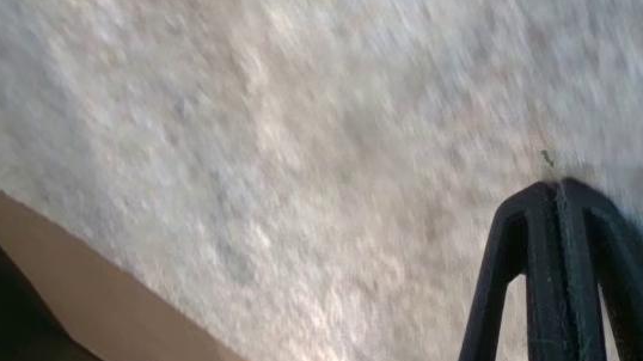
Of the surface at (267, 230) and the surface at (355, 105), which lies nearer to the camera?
the surface at (355, 105)
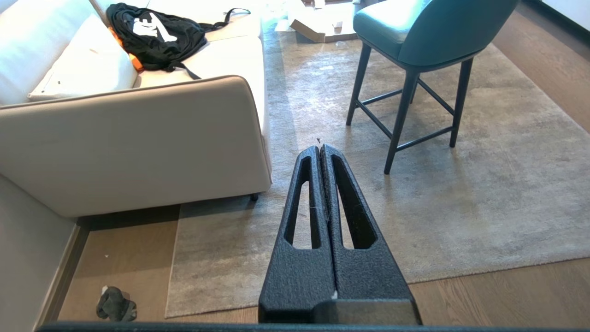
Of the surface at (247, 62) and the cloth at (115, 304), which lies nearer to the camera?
the cloth at (115, 304)
